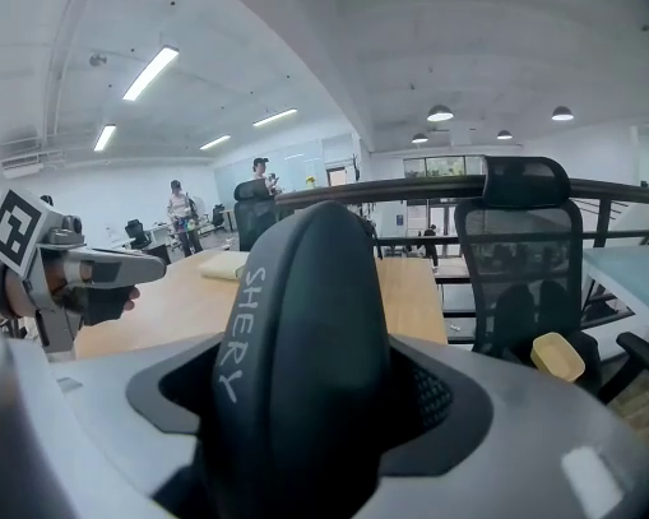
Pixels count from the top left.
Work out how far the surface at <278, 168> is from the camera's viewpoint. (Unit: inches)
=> Roughly 190.3 inches.
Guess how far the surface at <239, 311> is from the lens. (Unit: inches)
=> Roughly 3.2 inches.
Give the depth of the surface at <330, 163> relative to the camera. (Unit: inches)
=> Roughly 186.9 inches.
